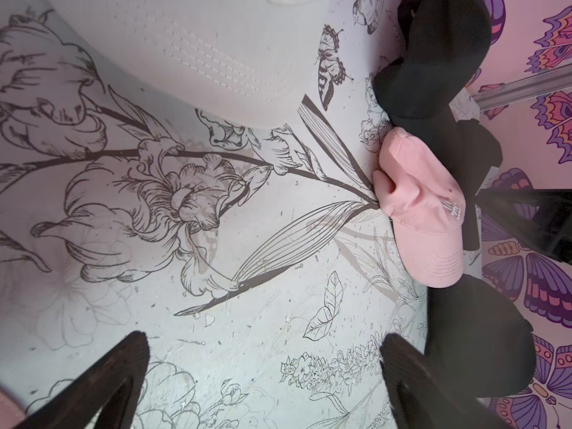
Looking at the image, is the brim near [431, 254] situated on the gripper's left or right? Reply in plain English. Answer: To reach the brim near [431, 254], the hand has to go right.
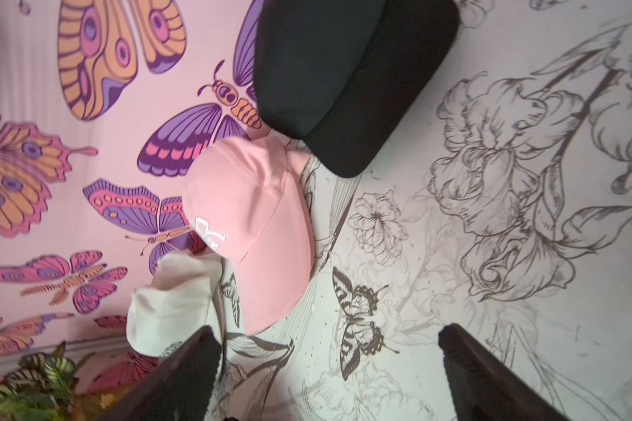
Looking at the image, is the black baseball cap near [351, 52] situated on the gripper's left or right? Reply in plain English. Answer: To reach the black baseball cap near [351, 52], the hand has to go right.
